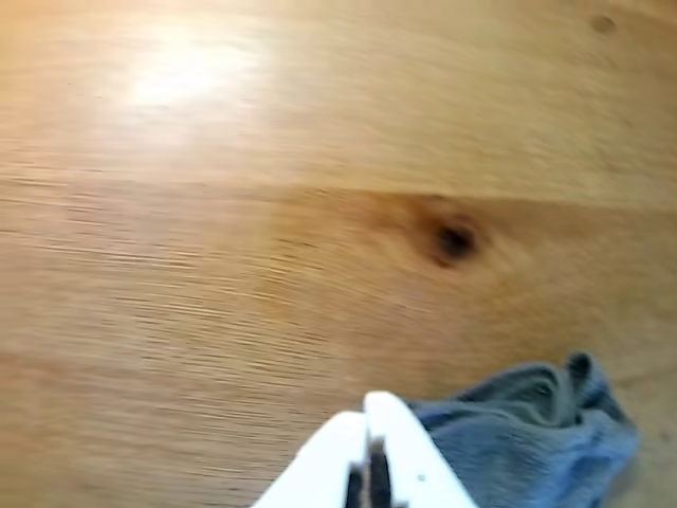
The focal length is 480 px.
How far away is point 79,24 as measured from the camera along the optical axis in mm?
179

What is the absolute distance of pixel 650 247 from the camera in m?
0.18

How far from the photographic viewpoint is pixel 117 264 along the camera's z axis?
16.3cm

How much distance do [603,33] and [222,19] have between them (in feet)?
0.62

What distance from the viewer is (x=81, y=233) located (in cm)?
16.4

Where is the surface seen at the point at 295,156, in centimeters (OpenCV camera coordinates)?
(-1.2, -3.1, 17.4)

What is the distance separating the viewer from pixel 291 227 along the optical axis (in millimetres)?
170

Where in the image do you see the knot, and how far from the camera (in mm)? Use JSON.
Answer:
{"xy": [456, 242], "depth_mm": 173}

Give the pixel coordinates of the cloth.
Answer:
(529, 433)

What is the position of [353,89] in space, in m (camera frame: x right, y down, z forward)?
(0.010, -0.059, 0.181)

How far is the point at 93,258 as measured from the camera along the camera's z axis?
162 millimetres

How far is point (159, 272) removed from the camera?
6.43 inches

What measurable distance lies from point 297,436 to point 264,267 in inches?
2.38

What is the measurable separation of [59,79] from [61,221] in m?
0.07

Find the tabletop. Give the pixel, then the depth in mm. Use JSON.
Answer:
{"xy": [212, 275], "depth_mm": 164}

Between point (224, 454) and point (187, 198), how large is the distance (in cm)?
9.3

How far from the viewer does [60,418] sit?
0.491ft
